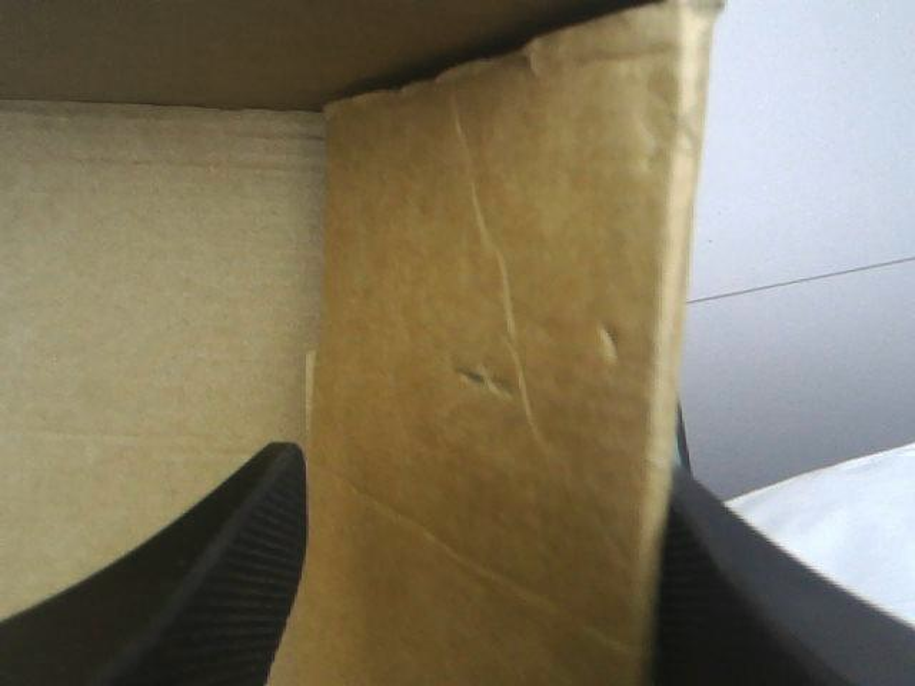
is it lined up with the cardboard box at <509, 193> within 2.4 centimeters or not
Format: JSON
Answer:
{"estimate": false}
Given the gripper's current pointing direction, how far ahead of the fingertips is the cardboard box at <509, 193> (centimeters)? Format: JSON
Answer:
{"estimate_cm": 0.8}
